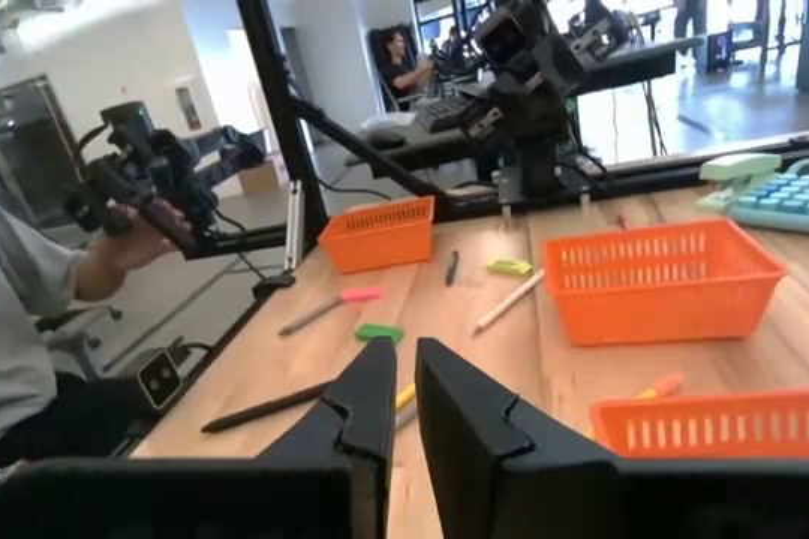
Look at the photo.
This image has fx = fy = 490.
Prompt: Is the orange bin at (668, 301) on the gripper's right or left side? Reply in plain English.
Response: Right, judging by the image.

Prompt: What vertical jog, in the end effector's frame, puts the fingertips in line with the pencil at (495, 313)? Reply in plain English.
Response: Shift 14.5 cm down.

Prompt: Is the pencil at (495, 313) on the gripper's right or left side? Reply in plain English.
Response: Right, judging by the image.

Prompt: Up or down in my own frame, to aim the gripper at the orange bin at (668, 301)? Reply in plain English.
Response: It's down in the gripper's frame.

